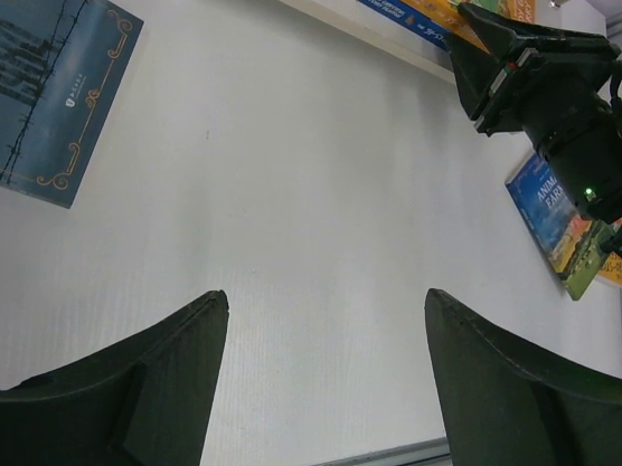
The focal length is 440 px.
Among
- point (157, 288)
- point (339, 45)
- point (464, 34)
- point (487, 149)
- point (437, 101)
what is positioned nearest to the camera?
point (157, 288)

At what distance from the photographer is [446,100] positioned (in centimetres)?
53.0

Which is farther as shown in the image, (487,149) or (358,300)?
(487,149)

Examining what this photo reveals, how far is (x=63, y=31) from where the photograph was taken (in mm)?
291

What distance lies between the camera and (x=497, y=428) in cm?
8.4

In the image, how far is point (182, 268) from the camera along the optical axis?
337 mm

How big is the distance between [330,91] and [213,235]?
19.0 cm

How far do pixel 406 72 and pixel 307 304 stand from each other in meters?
0.29

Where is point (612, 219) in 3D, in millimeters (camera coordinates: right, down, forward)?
(215, -10, 304)

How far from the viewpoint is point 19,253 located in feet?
0.92

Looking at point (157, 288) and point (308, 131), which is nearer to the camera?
point (157, 288)

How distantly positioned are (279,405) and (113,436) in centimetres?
31.5

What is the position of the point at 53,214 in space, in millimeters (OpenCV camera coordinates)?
(-172, -13, 294)

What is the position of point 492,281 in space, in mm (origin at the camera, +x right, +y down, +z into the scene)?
(230, 61, 543)

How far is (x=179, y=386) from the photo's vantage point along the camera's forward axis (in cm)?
10.3

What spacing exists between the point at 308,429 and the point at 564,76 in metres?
0.36

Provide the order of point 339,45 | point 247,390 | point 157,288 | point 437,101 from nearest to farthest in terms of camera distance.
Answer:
1. point 157,288
2. point 247,390
3. point 339,45
4. point 437,101

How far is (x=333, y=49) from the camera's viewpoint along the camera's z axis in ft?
1.45

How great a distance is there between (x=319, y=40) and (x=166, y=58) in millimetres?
157

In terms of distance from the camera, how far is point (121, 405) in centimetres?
7.5

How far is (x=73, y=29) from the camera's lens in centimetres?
29.4

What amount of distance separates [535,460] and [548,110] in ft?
1.07

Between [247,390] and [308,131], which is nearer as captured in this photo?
[247,390]
